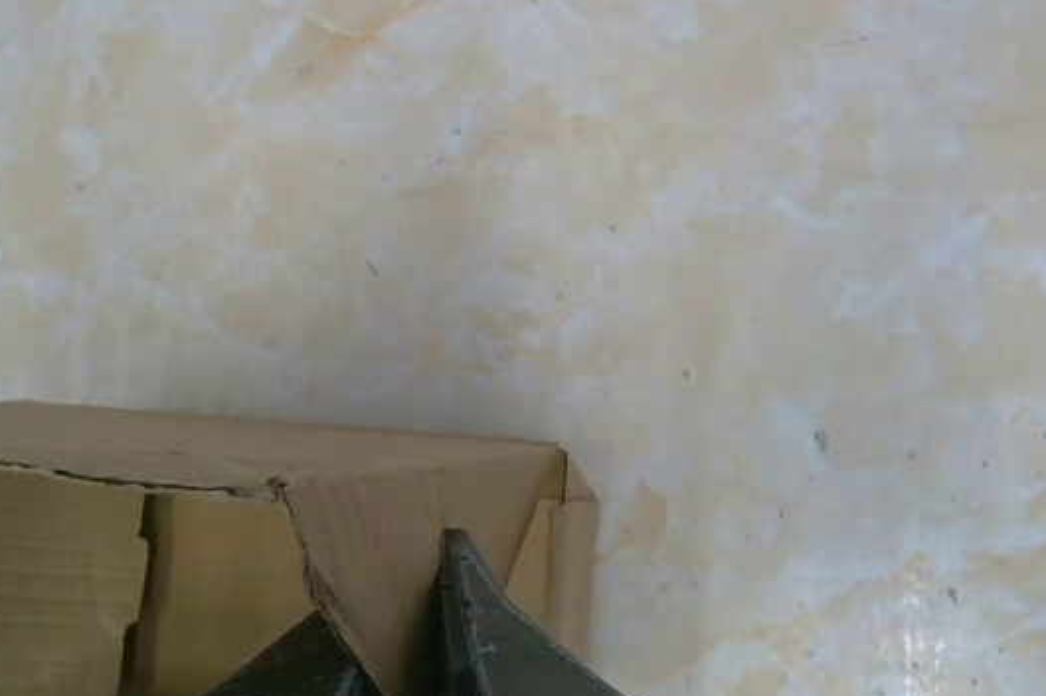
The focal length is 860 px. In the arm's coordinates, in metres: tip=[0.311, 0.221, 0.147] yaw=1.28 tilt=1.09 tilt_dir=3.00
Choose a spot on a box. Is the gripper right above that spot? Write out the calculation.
Box: at (174, 530)
Spot straight below the gripper: (540, 571)
Offset right in the image ≈ -0.125 m
Offset up in the image ≈ 0.014 m
Image right, in the arm's axes = (cos(yaw), sin(yaw)) = (cos(1.28), sin(1.28)) = (0.287, 0.958)
Image up, in the arm's axes = (-sin(yaw), cos(yaw)) = (-0.958, 0.287)
Move = offset right * image right + offset up * image up = -0.125 * (0.287, 0.958) + 0.014 * (-0.958, 0.287) = (-0.049, -0.116) m
New position = tip + move = (0.311, 0.221) + (-0.049, -0.116) = (0.262, 0.105) m
Distance to move = sqrt((-0.049)^2 + (-0.116)^2) = 0.126 m
Lined up (within 0.02 m)? 0.126 >= 0.02, so no
